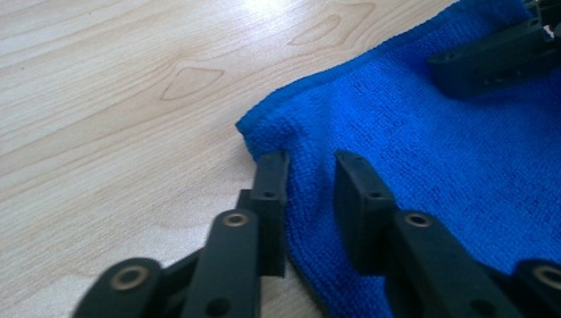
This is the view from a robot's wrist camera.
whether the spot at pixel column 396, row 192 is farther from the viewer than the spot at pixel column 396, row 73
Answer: Nope.
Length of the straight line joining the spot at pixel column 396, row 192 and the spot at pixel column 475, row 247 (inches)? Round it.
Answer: About 1 inch.
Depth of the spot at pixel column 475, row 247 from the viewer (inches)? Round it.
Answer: About 4 inches.
